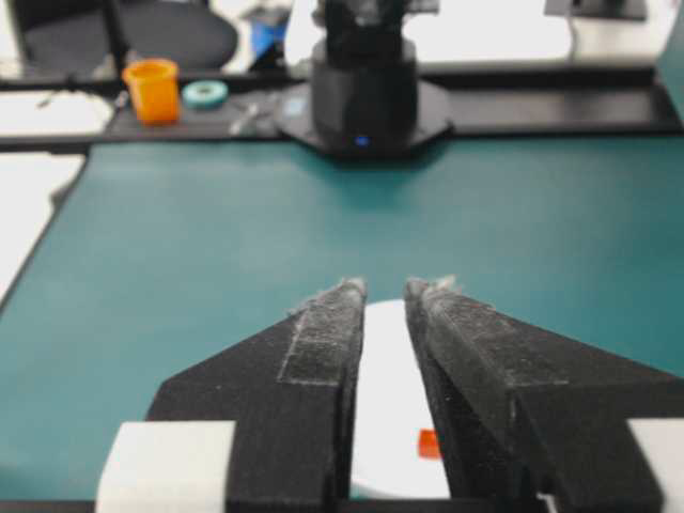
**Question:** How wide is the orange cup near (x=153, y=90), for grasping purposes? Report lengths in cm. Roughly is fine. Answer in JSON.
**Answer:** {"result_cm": 6}

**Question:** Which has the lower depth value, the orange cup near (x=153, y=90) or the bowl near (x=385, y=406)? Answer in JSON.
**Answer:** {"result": "bowl"}

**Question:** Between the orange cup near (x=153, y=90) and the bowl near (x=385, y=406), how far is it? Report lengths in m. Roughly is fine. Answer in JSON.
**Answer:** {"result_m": 0.50}

